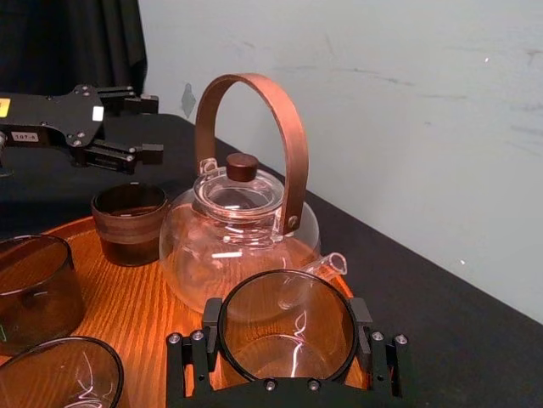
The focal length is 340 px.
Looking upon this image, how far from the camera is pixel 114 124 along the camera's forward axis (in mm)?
727

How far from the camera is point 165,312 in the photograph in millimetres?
283

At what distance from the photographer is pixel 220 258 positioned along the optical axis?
25.3 cm

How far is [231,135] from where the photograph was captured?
0.66 metres

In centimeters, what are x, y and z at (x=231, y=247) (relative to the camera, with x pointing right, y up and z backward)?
(-3.2, -2.9, -25.2)

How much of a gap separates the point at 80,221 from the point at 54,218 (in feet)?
0.18

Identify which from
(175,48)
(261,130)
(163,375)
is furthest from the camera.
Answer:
(175,48)

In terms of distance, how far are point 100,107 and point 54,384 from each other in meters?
0.24

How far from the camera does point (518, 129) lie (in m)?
0.29

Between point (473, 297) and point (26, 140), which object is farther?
point (473, 297)

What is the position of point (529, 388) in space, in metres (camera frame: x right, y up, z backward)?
(0.195, -0.137, -0.253)

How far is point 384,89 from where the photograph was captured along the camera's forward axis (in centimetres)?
38.2

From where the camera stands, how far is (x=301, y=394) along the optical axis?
0.387 feet

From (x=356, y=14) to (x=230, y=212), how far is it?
29.2cm

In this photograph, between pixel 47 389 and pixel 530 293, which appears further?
pixel 530 293

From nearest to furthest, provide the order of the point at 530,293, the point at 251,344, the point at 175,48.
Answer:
1. the point at 251,344
2. the point at 530,293
3. the point at 175,48

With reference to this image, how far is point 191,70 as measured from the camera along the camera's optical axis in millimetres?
725

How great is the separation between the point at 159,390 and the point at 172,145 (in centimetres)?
49.5

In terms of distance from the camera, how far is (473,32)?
301 millimetres

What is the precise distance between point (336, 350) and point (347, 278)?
17.3cm

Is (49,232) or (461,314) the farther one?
(49,232)

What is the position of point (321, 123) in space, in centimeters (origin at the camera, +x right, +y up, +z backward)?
(6.7, 12.0, -47.0)

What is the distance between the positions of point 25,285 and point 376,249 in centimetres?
34.9
